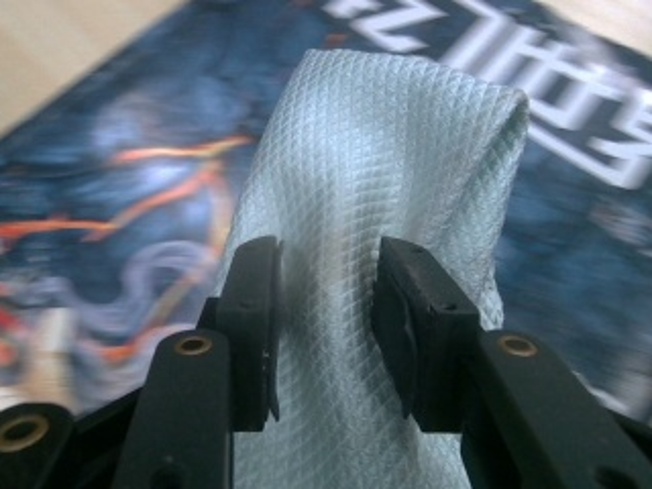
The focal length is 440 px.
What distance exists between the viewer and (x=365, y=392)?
0.086 m

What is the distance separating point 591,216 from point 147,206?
0.131 m

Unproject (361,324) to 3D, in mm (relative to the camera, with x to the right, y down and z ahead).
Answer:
(7, 16, 91)

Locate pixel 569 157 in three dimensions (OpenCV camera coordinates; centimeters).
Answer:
(7.9, -2.8, 15.1)

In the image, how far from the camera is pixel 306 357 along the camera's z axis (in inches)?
3.52

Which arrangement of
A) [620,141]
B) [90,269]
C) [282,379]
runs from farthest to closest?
1. [620,141]
2. [90,269]
3. [282,379]

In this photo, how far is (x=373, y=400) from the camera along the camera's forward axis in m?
0.086

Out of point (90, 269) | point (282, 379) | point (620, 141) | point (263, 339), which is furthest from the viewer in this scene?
point (620, 141)

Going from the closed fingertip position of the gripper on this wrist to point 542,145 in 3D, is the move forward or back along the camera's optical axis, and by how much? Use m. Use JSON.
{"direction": "forward", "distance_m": 0.037}

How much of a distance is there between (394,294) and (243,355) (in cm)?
3.1

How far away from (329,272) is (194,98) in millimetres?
79

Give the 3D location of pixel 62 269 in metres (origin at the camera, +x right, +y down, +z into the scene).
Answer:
(-0.069, 0.007, 0.110)

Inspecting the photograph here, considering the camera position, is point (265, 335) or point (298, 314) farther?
point (298, 314)

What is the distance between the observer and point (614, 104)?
0.539 ft

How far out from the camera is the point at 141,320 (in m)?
0.107

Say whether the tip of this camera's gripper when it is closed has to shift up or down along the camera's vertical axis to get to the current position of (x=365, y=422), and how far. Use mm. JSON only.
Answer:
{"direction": "down", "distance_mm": 27}

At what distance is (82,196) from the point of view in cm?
11.8

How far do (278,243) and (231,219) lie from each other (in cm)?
2.9

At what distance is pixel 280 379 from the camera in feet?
0.295

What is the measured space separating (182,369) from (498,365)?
1.72 inches

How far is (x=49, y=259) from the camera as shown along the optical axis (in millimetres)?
110

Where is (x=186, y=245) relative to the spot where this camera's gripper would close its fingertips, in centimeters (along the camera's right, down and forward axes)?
(-3.6, -0.6, 0.4)

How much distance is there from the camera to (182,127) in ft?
0.429

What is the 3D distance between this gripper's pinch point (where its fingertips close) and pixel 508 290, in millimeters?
55

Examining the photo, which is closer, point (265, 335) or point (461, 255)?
point (265, 335)

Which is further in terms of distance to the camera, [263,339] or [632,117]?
[632,117]

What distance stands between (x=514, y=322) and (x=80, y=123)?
0.136m
